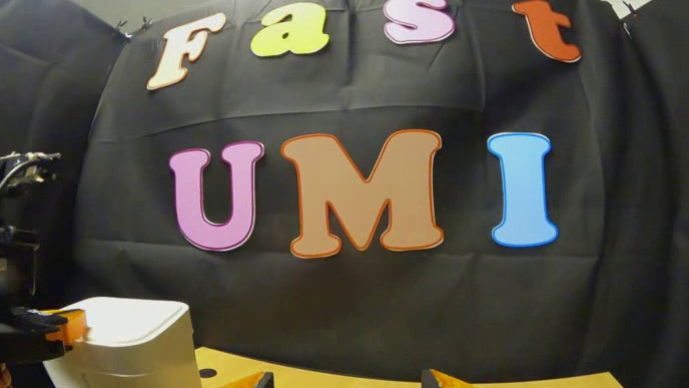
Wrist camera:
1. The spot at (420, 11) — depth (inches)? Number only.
30.1
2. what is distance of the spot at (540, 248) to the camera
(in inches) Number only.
23.3
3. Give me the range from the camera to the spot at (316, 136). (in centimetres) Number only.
72.6
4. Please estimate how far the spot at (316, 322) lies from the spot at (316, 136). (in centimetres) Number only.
46.8
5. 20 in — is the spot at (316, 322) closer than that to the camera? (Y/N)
N
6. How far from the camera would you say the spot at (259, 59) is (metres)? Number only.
0.816
